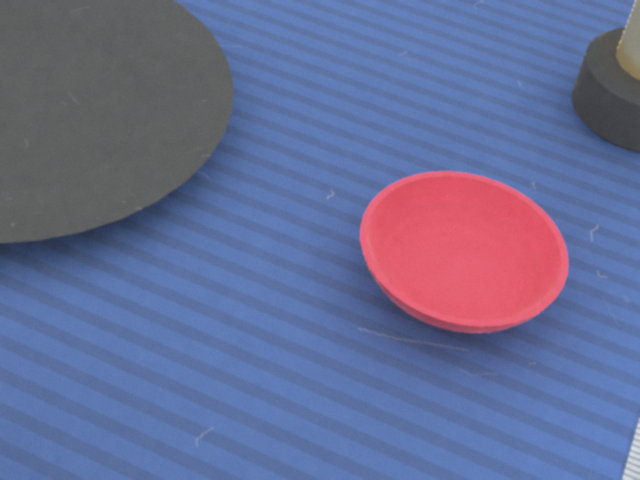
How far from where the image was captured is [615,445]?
16.44 inches

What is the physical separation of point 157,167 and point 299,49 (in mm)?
132

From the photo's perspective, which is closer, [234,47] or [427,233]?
[427,233]

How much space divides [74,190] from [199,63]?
0.103 metres

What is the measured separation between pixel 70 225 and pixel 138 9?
163 millimetres

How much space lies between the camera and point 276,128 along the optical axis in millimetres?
526

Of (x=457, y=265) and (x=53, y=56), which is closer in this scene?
(x=457, y=265)

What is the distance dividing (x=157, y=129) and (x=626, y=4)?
307mm

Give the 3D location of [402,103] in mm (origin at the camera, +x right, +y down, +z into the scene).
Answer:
(43, -71, 550)

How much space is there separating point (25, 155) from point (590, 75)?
281mm

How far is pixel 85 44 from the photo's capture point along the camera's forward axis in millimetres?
549

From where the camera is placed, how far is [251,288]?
1.487 feet

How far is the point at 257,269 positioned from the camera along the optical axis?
1.513 feet

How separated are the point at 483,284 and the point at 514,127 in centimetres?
11.7

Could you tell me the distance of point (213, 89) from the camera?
0.517 m

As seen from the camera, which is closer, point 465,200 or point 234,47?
point 465,200

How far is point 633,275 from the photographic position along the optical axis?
0.482m

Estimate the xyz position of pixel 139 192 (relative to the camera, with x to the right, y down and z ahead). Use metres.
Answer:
(-0.079, -0.021, 0.464)

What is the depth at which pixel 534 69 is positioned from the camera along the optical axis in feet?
1.909

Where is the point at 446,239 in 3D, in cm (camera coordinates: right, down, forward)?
(5.7, 0.0, 48.0)

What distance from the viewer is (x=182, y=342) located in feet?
1.410
